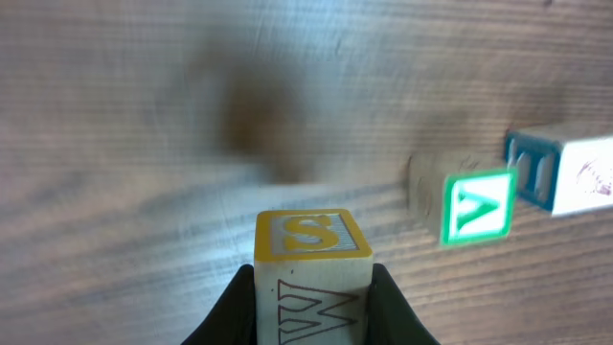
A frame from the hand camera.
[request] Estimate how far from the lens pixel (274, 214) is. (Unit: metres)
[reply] 0.096 metres
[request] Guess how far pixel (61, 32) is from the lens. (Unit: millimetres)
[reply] 110 millimetres
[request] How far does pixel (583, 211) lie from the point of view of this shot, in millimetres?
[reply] 165 millimetres
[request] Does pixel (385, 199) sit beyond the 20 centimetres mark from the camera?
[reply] nope
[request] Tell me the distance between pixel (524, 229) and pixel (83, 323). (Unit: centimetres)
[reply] 22.5 centimetres
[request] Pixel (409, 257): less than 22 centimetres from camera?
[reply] yep
